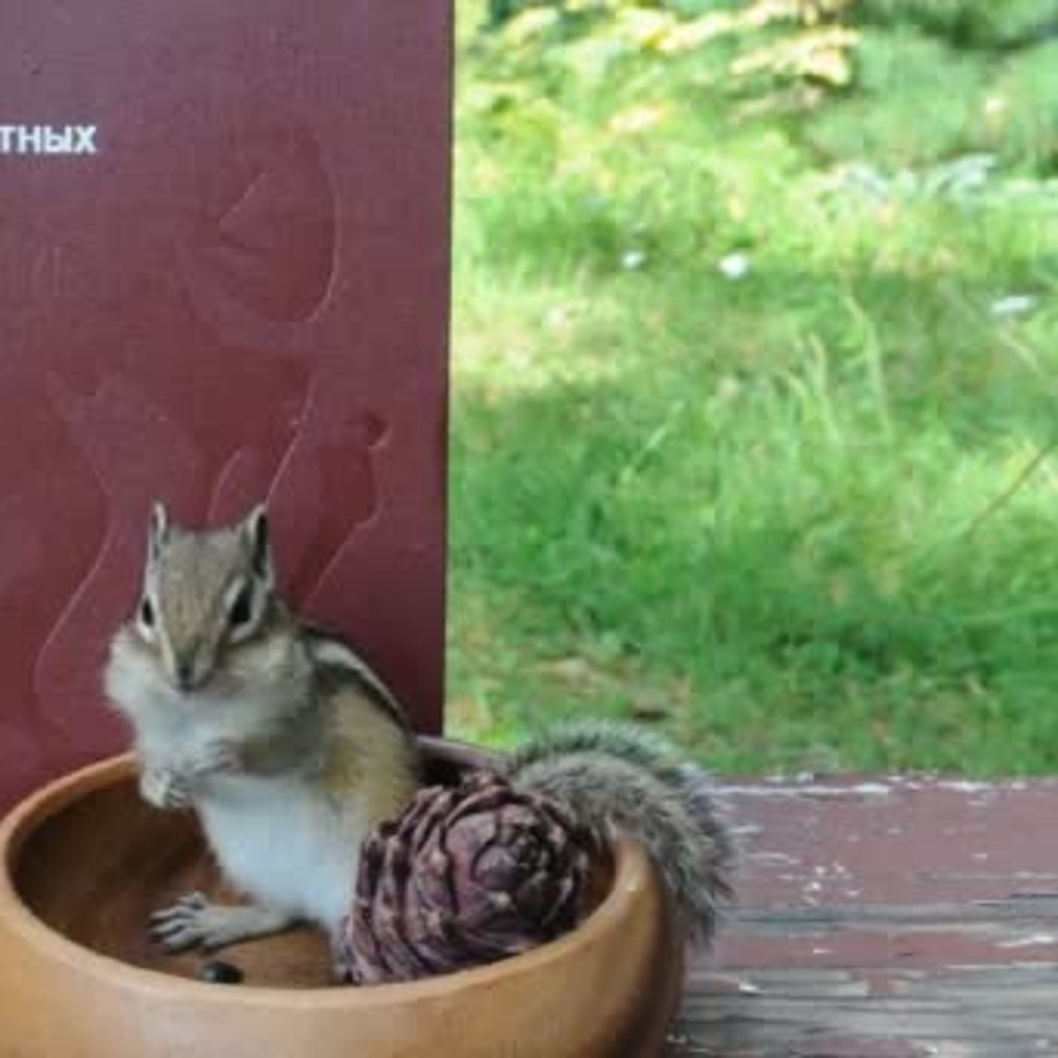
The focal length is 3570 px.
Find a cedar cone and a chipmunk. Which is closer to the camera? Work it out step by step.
Cedar cone: pixel (462, 883), depth ≈ 70.0 cm
Chipmunk: pixel (335, 747), depth ≈ 77.8 cm
Compare the depths: 70.0 < 77.8
Closer to the camera: cedar cone
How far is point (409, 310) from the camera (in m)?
0.815
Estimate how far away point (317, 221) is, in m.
0.815
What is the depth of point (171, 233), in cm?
81.5
